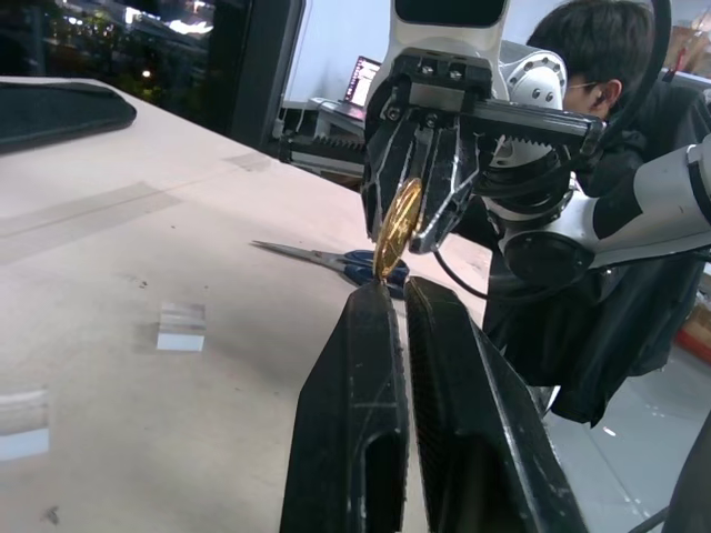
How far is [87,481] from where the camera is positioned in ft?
0.65

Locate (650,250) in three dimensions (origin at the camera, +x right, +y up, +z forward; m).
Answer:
(0.201, 0.012, 0.300)

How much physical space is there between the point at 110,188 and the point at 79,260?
142 millimetres

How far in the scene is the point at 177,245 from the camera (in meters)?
0.40

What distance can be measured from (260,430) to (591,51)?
915 millimetres

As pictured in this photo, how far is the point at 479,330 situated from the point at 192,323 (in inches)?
10.18

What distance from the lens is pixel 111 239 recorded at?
370mm

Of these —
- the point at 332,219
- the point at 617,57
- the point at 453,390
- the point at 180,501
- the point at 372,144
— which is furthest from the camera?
the point at 617,57

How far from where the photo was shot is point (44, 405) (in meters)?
0.22

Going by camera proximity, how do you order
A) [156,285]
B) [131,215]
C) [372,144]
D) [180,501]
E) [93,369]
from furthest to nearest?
1. [131,215]
2. [156,285]
3. [93,369]
4. [180,501]
5. [372,144]

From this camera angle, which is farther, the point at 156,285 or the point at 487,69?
the point at 156,285

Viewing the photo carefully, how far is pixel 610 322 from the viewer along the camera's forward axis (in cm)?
90.9

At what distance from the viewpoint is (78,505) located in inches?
7.44

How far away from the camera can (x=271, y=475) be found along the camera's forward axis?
0.759 feet

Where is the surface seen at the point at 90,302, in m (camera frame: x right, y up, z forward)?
(-0.184, -0.024, 0.297)

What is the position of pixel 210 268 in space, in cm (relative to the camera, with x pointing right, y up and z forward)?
(-13.0, 0.0, 38.4)

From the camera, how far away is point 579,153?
6.36 inches

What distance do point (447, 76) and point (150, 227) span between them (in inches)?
13.51

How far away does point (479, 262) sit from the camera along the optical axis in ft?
1.99

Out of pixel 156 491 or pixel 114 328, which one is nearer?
pixel 156 491

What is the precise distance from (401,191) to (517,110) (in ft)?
0.25

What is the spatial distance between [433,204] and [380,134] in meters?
0.05

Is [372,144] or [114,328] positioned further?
[114,328]
